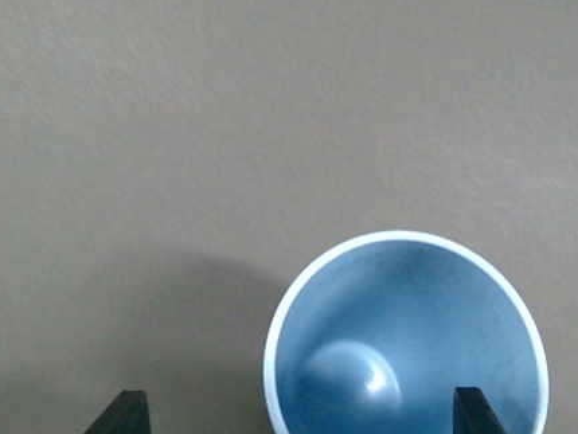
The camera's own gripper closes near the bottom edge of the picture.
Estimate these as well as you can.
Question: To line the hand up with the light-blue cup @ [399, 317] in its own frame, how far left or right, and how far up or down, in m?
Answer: Right 0.035 meters; up 0.024 meters

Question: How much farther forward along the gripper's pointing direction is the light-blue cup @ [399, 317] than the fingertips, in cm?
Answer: About 3.7 centimeters

